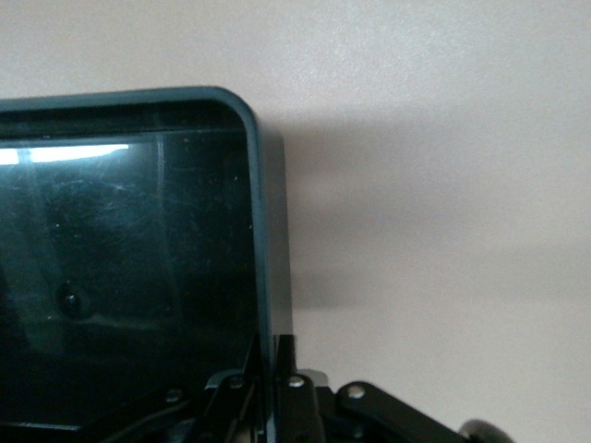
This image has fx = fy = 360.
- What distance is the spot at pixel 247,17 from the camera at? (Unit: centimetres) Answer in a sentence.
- Seen from the camera, the spot at pixel 247,17 lies at a depth of 19.4cm.
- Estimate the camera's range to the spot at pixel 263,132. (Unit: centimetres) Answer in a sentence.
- The spot at pixel 263,132 lies at roughly 11.9cm from the camera.
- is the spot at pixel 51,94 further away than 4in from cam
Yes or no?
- yes
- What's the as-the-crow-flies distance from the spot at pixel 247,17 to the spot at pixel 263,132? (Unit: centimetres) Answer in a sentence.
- Measured point to point, the spot at pixel 247,17 and the spot at pixel 263,132 are 11.3cm apart.
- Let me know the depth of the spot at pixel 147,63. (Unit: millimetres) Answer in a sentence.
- Measured from the camera, the spot at pixel 147,63 is 205mm away.
